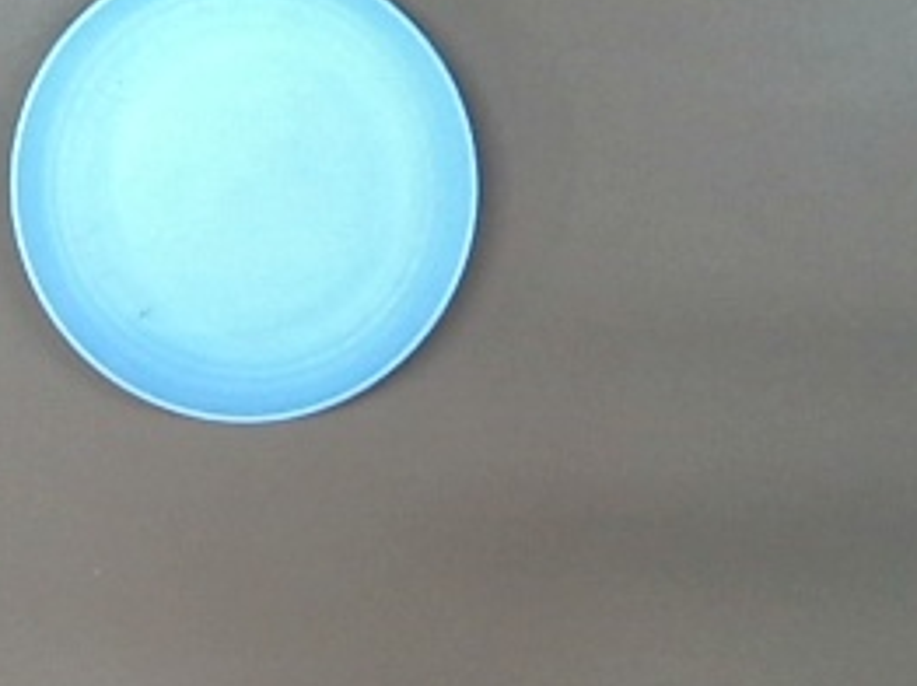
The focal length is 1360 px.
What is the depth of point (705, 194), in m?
0.59
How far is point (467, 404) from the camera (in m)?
0.61
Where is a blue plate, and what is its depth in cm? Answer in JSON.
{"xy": [239, 183], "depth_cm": 59.1}
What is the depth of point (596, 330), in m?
0.60
